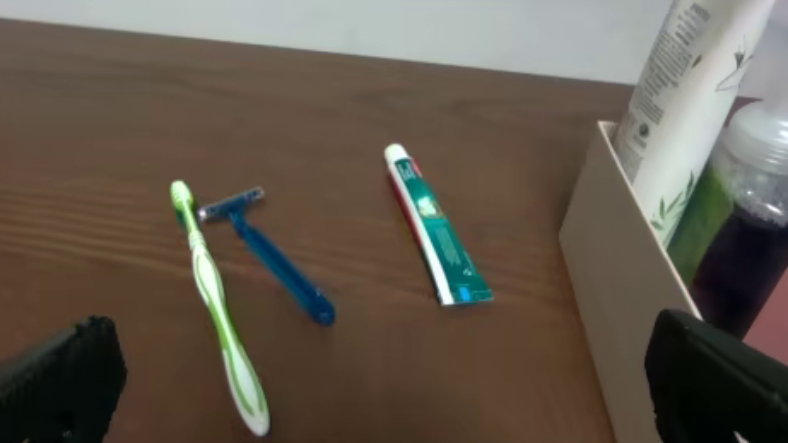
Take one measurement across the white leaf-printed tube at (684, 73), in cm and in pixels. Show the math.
Real size ~ 4.7 cm
Edge pixels: (648, 57), (734, 95)
Size in pixels = sqrt((734 - 648)**2 + (95 - 57)**2) = 94 px
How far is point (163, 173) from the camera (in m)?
0.41
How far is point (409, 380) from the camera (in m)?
0.28
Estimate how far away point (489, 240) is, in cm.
37.2
